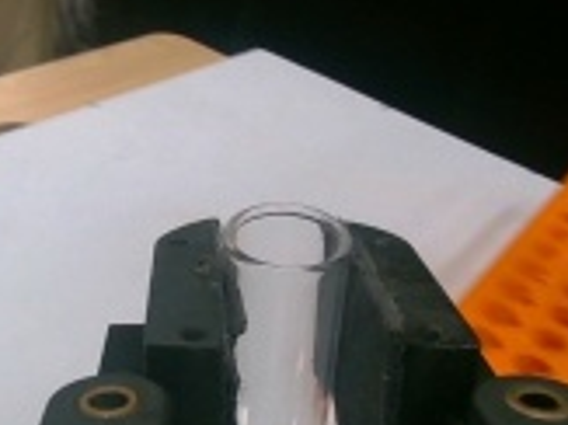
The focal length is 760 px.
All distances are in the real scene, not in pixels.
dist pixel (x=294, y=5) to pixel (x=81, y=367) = 117 centimetres.
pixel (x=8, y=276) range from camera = 35 centimetres.
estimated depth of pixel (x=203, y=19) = 153 centimetres.
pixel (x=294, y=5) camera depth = 140 centimetres.
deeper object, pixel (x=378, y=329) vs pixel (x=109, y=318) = Pixel (x=109, y=318).
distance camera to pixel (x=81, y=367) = 31 centimetres.
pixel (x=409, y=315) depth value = 9 centimetres.
